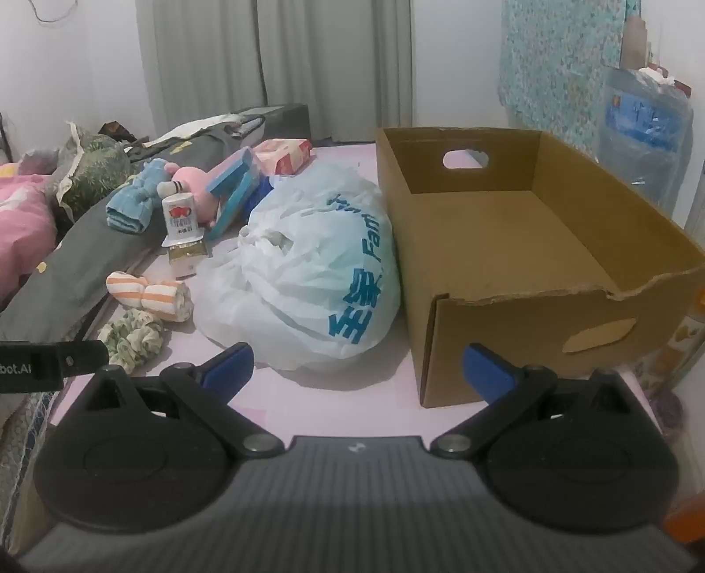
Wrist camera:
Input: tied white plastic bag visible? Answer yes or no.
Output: yes
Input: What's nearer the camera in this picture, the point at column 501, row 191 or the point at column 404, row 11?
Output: point at column 501, row 191
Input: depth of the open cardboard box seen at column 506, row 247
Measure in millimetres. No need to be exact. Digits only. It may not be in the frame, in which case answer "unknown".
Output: 383
